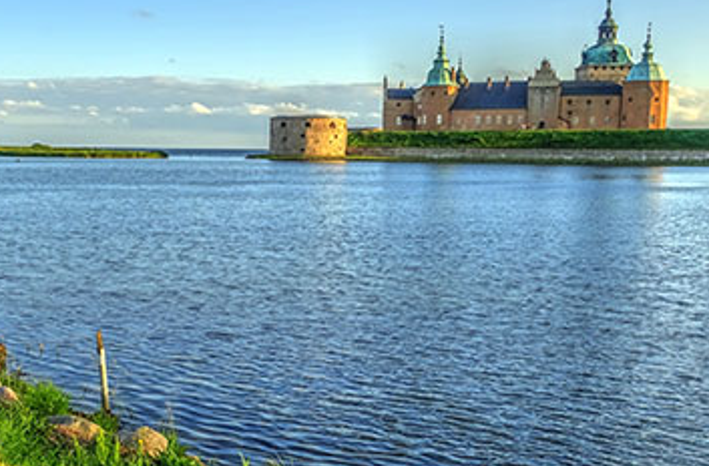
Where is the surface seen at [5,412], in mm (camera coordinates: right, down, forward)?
(-4728, 2451, 10737)

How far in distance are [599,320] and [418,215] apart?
31.1m

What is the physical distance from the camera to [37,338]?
1769cm

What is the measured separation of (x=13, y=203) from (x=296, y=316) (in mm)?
41542

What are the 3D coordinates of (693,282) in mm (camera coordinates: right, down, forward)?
(10842, 1585, 28710)

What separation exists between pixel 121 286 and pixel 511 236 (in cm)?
2269

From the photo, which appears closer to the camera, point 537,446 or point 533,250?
point 537,446

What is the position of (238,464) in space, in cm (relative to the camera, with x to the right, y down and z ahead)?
(-161, 320, 1134)

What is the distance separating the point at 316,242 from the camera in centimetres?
3805

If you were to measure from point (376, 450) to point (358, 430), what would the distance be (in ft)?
2.79

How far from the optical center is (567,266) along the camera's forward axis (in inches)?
1254

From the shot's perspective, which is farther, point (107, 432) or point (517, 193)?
point (517, 193)

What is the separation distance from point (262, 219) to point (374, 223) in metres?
6.76

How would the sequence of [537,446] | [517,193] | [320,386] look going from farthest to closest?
[517,193]
[320,386]
[537,446]

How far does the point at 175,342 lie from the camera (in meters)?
17.9

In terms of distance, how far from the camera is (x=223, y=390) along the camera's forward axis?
577 inches

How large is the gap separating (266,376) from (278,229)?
1098 inches

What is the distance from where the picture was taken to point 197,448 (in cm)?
1181

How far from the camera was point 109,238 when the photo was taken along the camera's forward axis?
1451 inches

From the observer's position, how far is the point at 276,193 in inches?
2955

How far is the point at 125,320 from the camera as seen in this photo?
65.1ft

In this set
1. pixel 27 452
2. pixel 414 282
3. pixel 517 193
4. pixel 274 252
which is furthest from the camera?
pixel 517 193

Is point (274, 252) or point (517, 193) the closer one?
point (274, 252)
